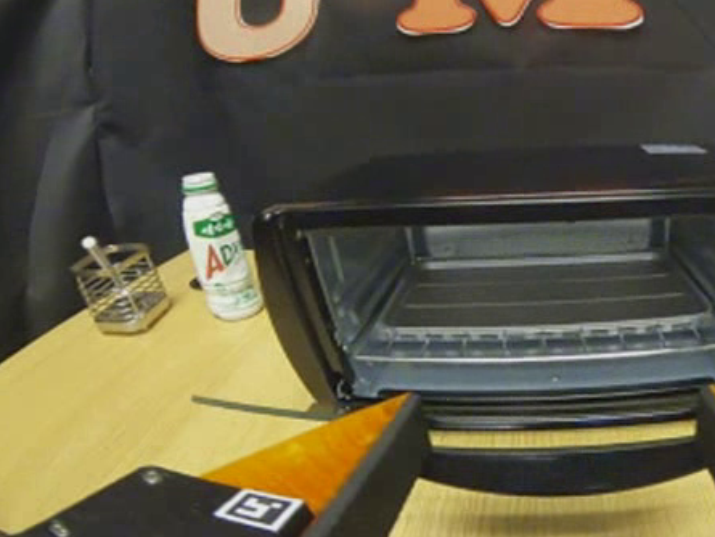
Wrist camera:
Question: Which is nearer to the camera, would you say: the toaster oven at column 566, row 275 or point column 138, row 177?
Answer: toaster oven at column 566, row 275

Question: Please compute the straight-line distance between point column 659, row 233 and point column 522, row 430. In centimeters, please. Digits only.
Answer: 28.4

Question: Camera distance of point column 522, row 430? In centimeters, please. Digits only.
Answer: 33.7

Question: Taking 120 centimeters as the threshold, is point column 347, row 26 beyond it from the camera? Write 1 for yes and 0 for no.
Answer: 0

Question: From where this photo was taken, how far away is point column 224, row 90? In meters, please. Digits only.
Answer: 0.887

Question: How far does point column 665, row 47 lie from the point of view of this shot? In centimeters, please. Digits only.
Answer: 58.2

